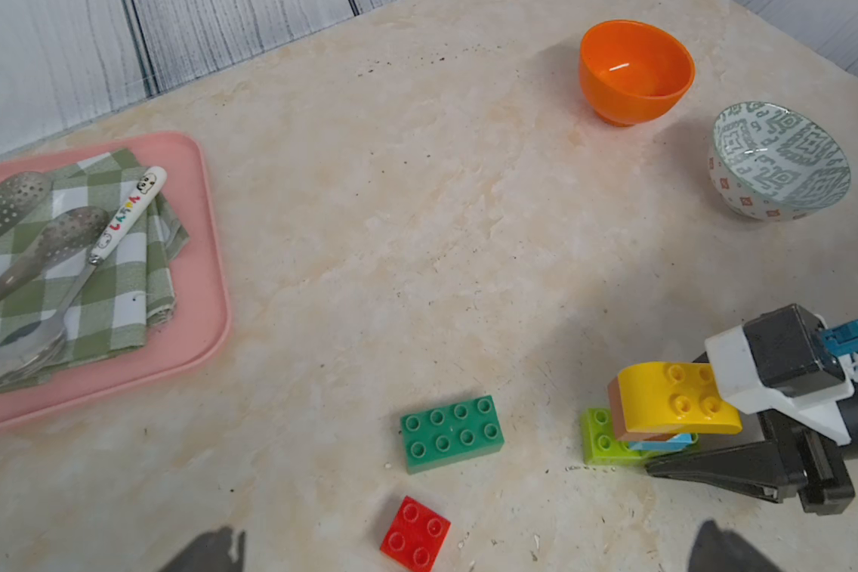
### Counting objects from the left edge of the photo, would the dark green oblong brick at column 451, row 431 be counted before the white-handled spoon at column 126, row 214?
no

### Mirror this picture across its vertical midline: is the pink tray at column 199, row 290 now right or left of centre?
right

### If you cut out the red square brick at column 415, row 537 and the white-handled spoon at column 126, row 214 and pasted them in a row reversing their left-to-right order, which would be leftmost, the red square brick at column 415, row 537 or the white-handled spoon at column 126, row 214?
the red square brick

### With y measured upward from the image's bottom edge, is the y of the white-handled spoon at column 126, row 214 less than the y of the dark green oblong brick at column 451, row 431?
no

### In a Cartesian frame with y pointing up over the image, would subtracting the y of the red square brick at column 415, row 537 from the y of the white-handled spoon at column 126, row 214 give a negative or positive number?
positive

### The pink tray at column 199, row 290 sits toward which compass direction, west or east, if this photo was taken with the camera level and looking south?
east

